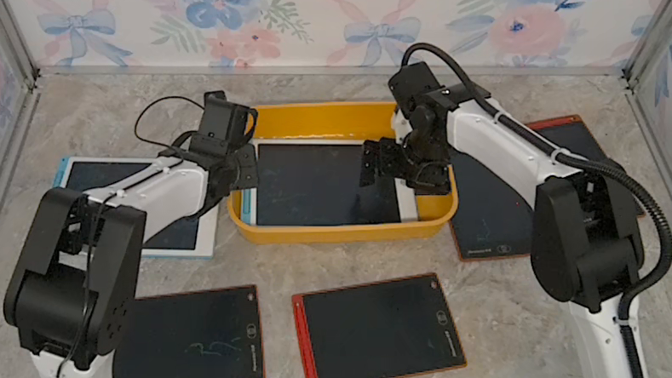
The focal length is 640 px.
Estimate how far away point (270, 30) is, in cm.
119.3
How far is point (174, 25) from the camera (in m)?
1.19
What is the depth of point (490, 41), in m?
1.22
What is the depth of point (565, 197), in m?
0.61
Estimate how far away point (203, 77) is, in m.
1.22
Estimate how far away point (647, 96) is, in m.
1.24
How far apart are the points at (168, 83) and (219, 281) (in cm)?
43.0
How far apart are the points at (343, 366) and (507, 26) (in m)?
0.69
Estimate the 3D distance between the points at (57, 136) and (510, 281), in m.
0.80
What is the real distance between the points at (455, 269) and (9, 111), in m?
0.87
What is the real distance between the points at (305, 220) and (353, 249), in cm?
8.7
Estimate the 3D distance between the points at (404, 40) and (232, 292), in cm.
57.5
